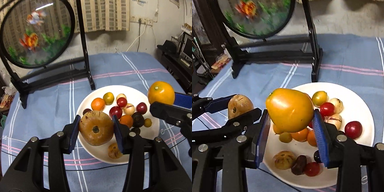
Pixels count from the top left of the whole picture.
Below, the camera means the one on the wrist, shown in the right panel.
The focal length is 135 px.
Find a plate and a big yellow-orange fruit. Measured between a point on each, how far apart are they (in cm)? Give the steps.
Plate: pixel (364, 111), depth ≈ 26.2 cm
Big yellow-orange fruit: pixel (289, 110), depth ≈ 10.2 cm
Difference across the image ≈ 16.9 cm
Depth difference = 26.2 - 10.2 = 16.0 cm
Straight-line distance = √(difference across the image² + depth difference²) = √(16.9² + 16.0²) = 23.3 cm
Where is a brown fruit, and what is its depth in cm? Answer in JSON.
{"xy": [240, 105], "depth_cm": 16.4}
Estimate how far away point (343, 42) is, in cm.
48.5
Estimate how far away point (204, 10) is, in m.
1.125
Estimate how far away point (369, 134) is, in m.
0.224
